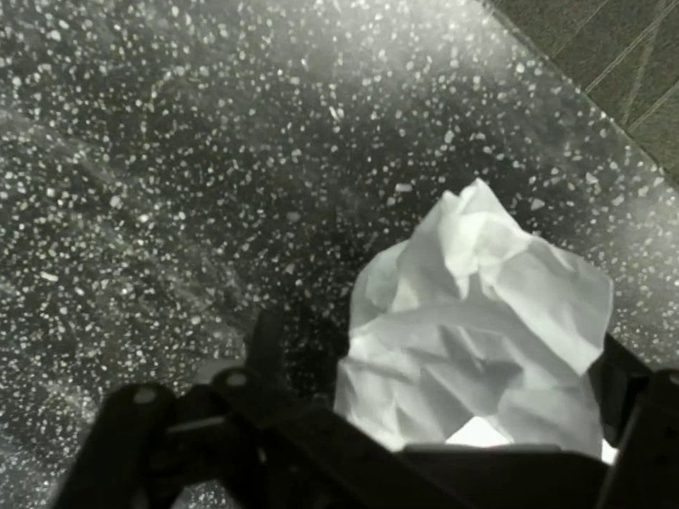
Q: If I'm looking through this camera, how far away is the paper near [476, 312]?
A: 13.4 cm
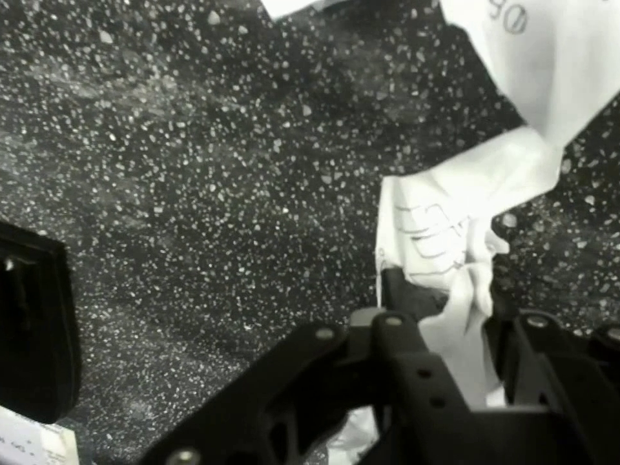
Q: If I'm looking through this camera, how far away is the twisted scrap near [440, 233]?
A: 15.4 cm
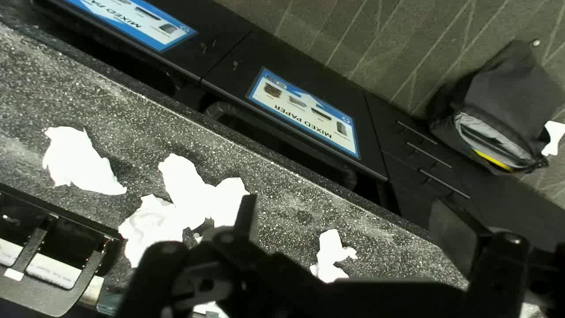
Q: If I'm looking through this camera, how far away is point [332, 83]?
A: 108.1 cm
